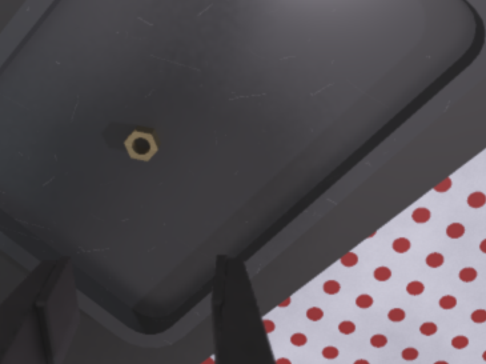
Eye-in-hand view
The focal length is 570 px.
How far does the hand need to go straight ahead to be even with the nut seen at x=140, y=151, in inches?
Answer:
5.0 in
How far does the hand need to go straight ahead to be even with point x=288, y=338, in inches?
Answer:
5.1 in
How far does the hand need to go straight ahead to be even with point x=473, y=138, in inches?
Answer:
5.0 in
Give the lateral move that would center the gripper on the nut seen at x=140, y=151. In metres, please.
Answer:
left 0.029 m
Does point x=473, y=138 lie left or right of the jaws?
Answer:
right
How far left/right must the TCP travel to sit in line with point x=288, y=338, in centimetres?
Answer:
right 3.9 cm
